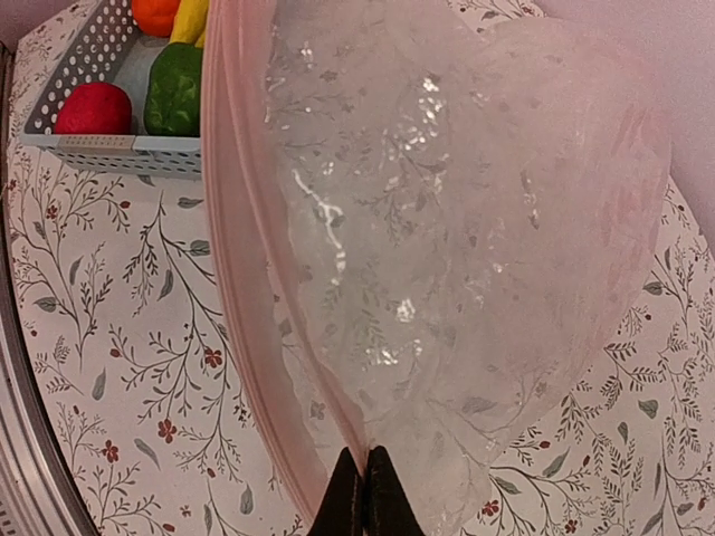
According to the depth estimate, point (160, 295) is 28.1 centimeters from the camera.
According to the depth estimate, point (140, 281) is 28.3 centimeters from the camera.
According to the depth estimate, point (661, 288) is 30.2 centimeters from the camera.
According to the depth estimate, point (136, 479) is 24.2 centimeters from the camera.
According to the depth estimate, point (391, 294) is 28.6 centimeters from the camera.
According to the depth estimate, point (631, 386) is 27.7 centimeters from the camera.
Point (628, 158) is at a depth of 34.1 centimeters.
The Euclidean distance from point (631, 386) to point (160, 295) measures 42.3 centimeters.
